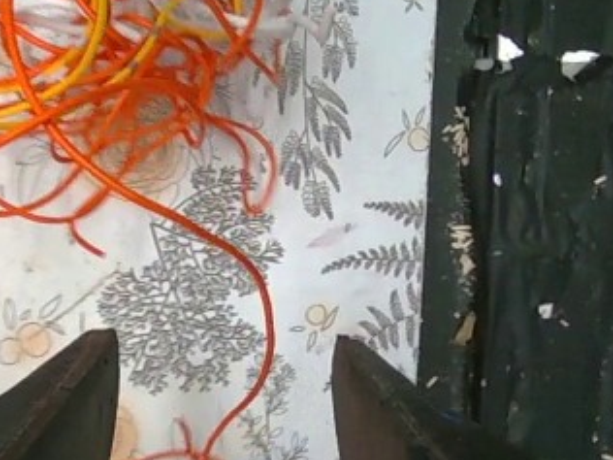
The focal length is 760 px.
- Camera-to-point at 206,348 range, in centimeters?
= 27.2
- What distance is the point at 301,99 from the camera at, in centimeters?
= 27.5
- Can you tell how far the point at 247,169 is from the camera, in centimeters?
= 27.3
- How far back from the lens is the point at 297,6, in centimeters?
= 27.4
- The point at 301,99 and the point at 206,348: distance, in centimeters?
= 9.5
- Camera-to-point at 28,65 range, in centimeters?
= 26.0
